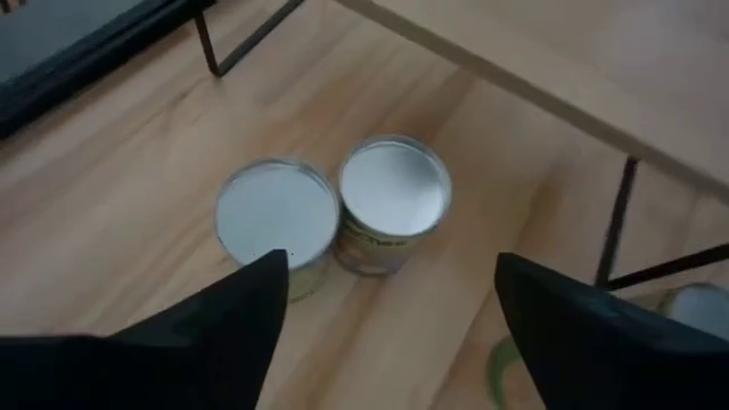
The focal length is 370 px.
In this image, is the can located at (393, 172) less than 6 cm from the tips of the fingers?
No.
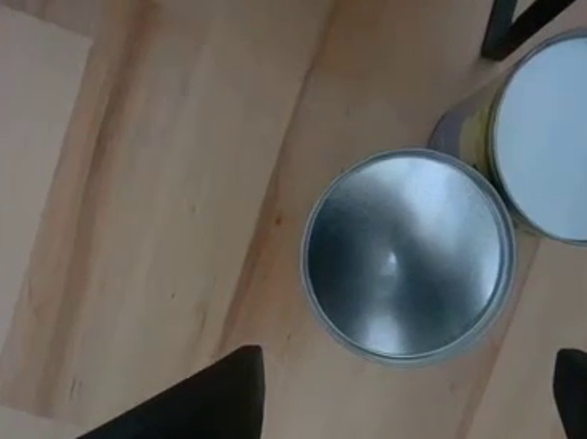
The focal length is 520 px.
In this image, is the can located at (573, 132) less than 20 cm from the tips of the fingers?
Yes.
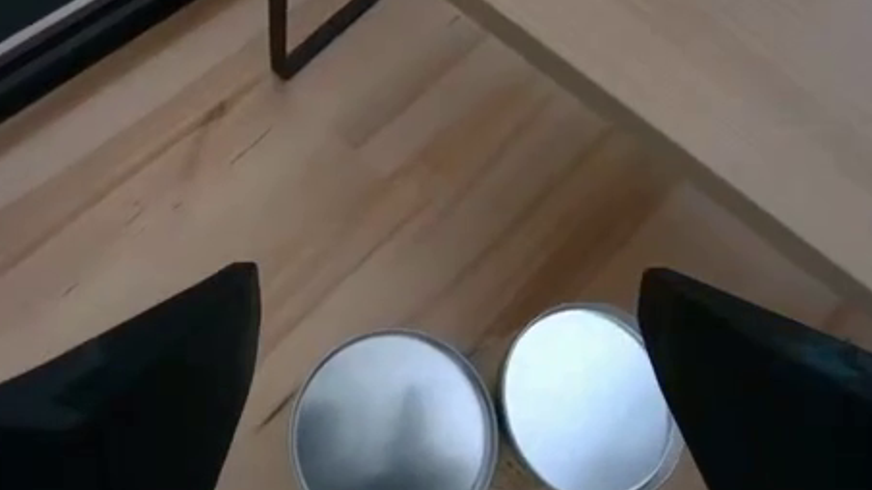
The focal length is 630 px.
In this image, is the can located at (392, 411) less than 8 cm from the tips of the fingers?
No.
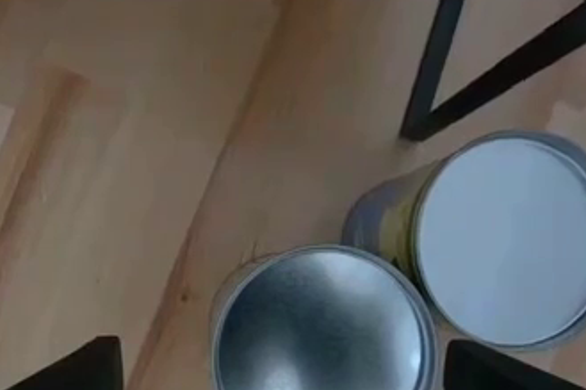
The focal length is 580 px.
In this image, is the can located at (520, 187) less than 30 cm from the tips of the fingers?
Yes.
